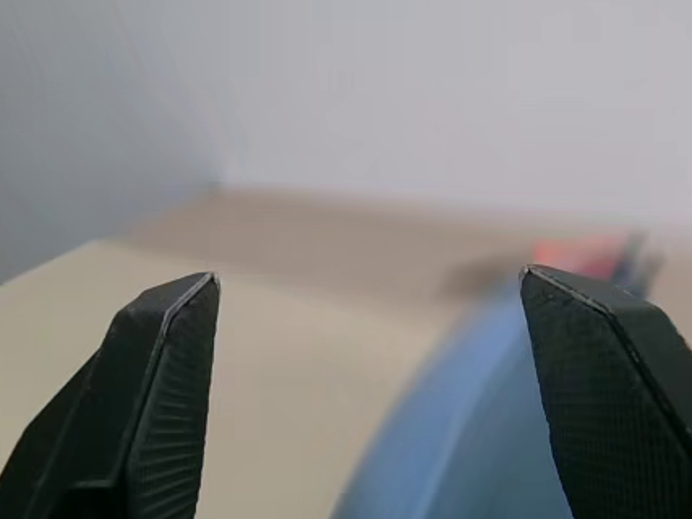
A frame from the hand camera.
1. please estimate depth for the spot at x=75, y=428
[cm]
about 6.1 centimeters
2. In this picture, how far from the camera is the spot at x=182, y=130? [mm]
about 781 millimeters
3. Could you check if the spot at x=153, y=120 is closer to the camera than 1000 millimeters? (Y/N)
Y
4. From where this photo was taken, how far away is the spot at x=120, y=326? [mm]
about 73 millimeters
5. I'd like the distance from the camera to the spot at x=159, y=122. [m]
about 0.792 meters
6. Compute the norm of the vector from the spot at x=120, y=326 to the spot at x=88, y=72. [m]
about 0.838 meters
